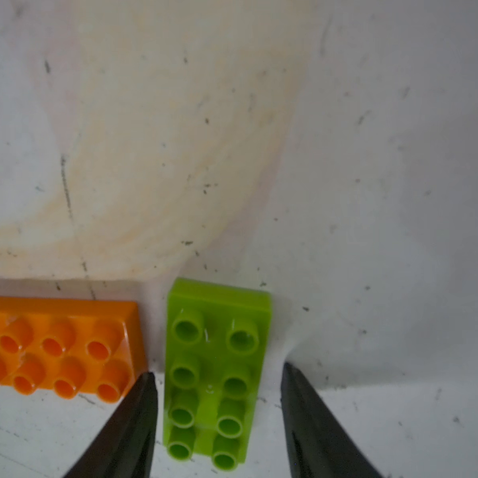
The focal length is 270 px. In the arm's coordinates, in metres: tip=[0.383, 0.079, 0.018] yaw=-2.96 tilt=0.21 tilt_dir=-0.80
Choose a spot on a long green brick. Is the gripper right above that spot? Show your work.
Long green brick: at (217, 327)
Where the gripper would land: (218, 386)
Error right in the image ≈ 0.000 m
Error up in the image ≈ 0.028 m
Image right, in the arm's axes = (cos(yaw), sin(yaw)) = (cos(-2.96), sin(-2.96)) = (-0.984, -0.181)
Image up, in the arm's axes = (-sin(yaw), cos(yaw)) = (0.181, -0.984)
Move = error right × image right + error up × image up = 0.000 × (-0.984, -0.181) + 0.028 × (0.181, -0.984) = (0.005, -0.028) m
Goal = tip + move = (0.383, 0.079) + (0.005, -0.028) = (0.388, 0.051) m
Distance to move = √(0.005² + (-0.028)²) = 0.028 m
Lined up (within 0.02 m)? 0.028 ≥ 0.02, so no
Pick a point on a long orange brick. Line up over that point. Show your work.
Long orange brick: at (52, 347)
Where the gripper would land: (218, 386)
Error right in the image ≈ -0.054 m
Error up in the image ≈ 0.017 m
Image right, in the arm's axes = (cos(yaw), sin(yaw)) = (cos(-2.96), sin(-2.96)) = (-0.984, -0.181)
Image up, in the arm's axes = (-sin(yaw), cos(yaw)) = (0.181, -0.984)
Move = error right × image right + error up × image up = -0.054 × (-0.984, -0.181) + 0.017 × (0.181, -0.984) = (0.056, -0.007) m
Goal = tip + move = (0.383, 0.079) + (0.056, -0.007) = (0.439, 0.072) m
Distance to move = √(0.056² + (-0.007)²) = 0.056 m
Lined up before the move (within 0.02 m)? 0.056 ≥ 0.02, so no
